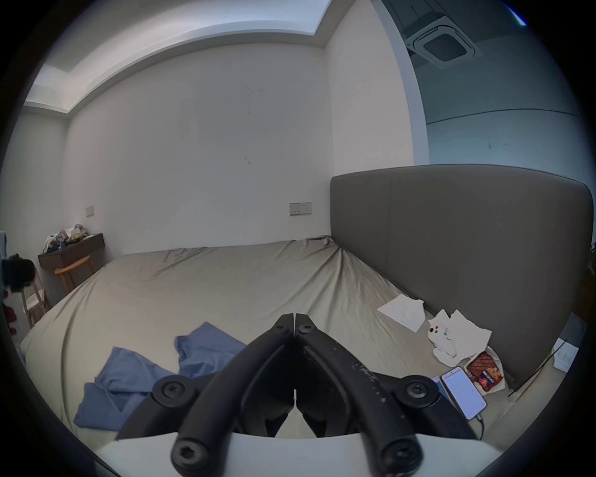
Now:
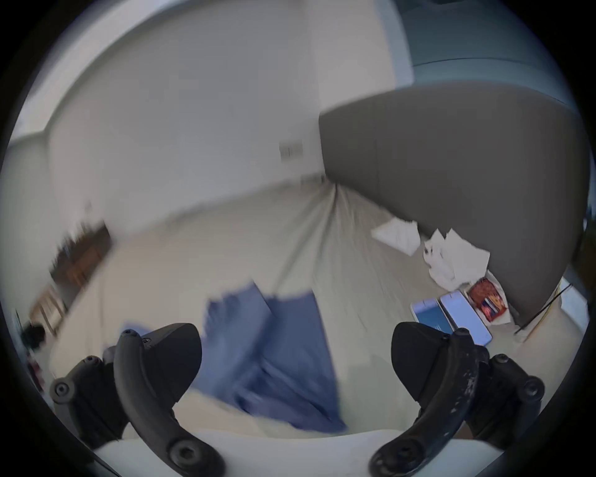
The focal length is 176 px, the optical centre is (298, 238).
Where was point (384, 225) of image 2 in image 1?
[390, 301]
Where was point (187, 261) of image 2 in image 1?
[182, 308]
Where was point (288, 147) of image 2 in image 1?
[297, 207]
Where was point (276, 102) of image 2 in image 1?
[293, 158]
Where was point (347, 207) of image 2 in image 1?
[354, 277]
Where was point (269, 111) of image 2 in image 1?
[285, 166]
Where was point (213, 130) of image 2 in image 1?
[228, 174]
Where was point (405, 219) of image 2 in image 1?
[411, 296]
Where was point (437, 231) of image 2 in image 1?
[442, 311]
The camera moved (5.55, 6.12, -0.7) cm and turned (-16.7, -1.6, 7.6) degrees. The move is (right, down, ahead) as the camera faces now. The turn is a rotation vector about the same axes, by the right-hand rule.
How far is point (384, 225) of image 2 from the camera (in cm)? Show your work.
In image 1: (390, 301)
Lens distortion: too large to triangulate
Depth by eye: about 64.1 cm
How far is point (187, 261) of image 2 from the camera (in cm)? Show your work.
In image 1: (182, 308)
Lens distortion: too large to triangulate
Depth by eye: about 67.6 cm
